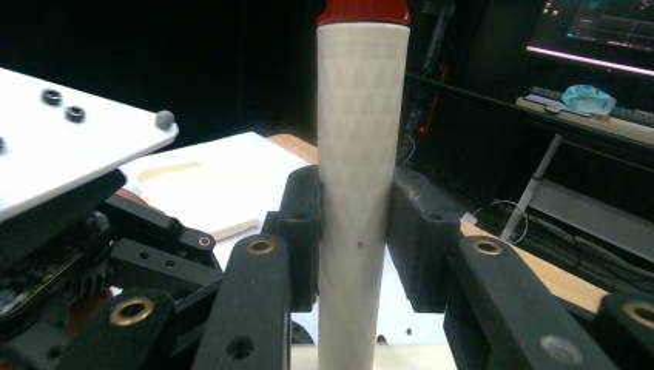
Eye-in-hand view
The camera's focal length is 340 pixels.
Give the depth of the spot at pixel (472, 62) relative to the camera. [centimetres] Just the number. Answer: 164.3
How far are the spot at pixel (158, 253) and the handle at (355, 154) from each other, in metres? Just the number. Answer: 0.089
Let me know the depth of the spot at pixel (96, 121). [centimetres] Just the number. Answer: 10.8
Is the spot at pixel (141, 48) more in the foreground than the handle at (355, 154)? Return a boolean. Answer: False
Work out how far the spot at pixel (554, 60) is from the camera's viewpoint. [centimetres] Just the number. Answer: 138.6
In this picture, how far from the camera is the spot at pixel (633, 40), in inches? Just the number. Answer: 47.3
